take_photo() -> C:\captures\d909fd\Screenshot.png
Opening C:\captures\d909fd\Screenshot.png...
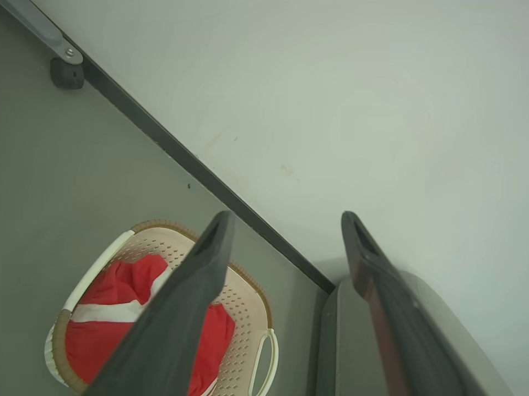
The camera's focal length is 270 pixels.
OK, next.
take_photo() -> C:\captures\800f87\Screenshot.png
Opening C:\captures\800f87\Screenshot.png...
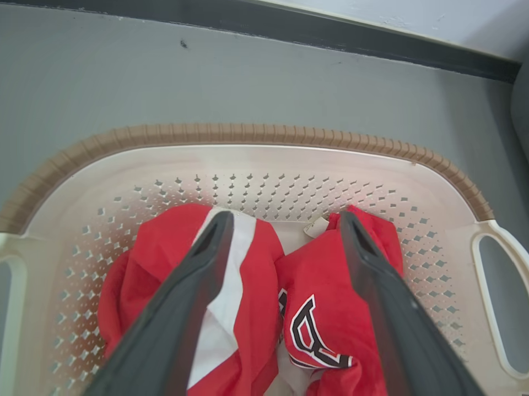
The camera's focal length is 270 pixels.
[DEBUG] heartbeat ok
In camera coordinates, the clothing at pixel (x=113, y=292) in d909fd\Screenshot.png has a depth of 354 mm.
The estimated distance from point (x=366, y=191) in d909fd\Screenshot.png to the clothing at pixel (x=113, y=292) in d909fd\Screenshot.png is 525 mm.
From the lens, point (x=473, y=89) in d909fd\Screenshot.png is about 428 mm away.
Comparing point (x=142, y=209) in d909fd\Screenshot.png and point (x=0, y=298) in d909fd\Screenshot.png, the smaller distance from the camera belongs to point (x=0, y=298) in d909fd\Screenshot.png.
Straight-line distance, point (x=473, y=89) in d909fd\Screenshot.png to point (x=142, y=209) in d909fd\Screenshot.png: 654 mm.
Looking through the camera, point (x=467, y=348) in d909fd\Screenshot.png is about 582 mm away.
